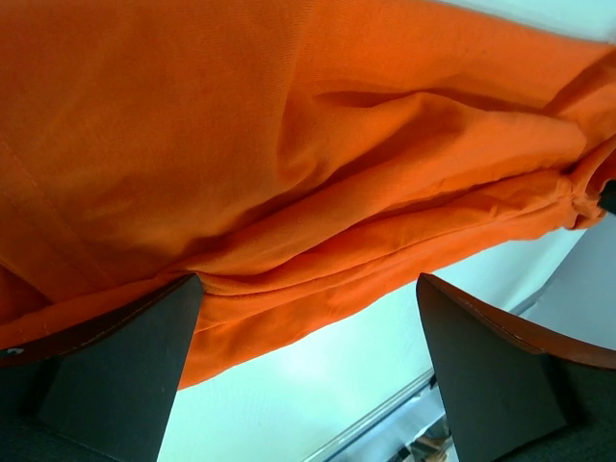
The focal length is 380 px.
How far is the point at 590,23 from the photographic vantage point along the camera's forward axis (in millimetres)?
223

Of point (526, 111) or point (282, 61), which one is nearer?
point (282, 61)

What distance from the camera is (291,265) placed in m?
0.155

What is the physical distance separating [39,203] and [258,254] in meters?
0.067

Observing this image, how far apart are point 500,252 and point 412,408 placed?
0.384 m

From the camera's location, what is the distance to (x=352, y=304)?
0.213m

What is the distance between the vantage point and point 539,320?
88.2cm

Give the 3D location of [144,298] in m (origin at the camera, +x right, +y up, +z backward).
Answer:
(-0.049, -0.018, -0.112)

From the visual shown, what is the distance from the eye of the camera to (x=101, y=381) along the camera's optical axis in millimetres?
81

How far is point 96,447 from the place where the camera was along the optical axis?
0.263 ft

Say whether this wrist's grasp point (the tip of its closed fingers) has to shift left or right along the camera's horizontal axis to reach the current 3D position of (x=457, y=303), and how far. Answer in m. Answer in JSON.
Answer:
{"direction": "right", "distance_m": 0.044}

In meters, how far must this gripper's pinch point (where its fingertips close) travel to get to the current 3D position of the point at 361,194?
0.040

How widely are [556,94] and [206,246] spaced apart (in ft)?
0.786

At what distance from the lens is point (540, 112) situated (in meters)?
0.235

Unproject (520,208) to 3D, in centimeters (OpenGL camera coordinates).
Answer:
(14.4, 2.0, -25.7)

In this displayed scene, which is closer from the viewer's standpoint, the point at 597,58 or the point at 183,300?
the point at 183,300

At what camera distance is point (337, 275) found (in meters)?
0.181

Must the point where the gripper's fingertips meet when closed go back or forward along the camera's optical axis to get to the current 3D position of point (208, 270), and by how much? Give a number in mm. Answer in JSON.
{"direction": "back", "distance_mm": 19}

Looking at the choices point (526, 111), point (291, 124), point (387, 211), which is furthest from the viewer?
point (526, 111)

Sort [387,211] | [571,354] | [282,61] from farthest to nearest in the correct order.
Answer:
[387,211] → [282,61] → [571,354]

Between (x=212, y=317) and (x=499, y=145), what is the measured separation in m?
0.171

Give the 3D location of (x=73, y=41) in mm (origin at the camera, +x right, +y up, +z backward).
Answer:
(-49, 40, -78)

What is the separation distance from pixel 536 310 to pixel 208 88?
987 millimetres

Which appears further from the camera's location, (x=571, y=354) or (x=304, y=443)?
(x=304, y=443)

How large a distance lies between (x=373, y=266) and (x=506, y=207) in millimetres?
117

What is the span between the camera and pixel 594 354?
71 millimetres

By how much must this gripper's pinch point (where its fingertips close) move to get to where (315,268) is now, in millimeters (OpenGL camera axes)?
(4, 4, -12)
